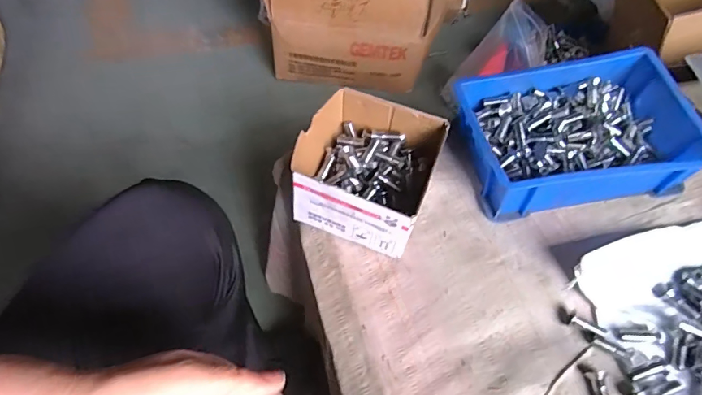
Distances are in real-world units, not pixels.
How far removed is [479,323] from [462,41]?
1143 mm

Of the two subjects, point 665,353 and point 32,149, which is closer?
point 665,353

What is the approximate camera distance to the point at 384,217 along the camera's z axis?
1.453 feet

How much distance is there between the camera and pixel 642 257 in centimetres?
51.9

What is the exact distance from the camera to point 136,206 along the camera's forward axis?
0.38 meters

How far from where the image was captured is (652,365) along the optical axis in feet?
1.43

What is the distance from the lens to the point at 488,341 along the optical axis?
1.481 ft

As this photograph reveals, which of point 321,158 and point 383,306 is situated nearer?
point 383,306

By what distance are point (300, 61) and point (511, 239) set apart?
742 millimetres

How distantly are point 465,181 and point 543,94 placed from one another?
0.15 metres

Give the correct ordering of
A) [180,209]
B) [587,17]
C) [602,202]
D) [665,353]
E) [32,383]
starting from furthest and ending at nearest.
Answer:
[587,17] > [602,202] > [665,353] > [180,209] > [32,383]

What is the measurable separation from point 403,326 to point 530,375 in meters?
0.13

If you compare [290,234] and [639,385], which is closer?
[639,385]

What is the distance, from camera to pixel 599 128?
55.4 centimetres

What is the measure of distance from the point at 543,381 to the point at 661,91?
39.0cm

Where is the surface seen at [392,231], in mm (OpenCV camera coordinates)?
(42, 33, 454)

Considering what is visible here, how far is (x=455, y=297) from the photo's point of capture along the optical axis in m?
0.47

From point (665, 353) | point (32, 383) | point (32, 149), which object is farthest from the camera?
point (32, 149)

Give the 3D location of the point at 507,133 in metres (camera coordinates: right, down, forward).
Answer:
(0.193, -0.079, 0.564)

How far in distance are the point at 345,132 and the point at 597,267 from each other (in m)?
0.33

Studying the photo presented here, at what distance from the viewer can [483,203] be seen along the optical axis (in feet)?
1.80

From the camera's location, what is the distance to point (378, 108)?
1.740ft

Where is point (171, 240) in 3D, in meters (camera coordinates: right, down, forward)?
(-0.150, 0.036, 0.382)
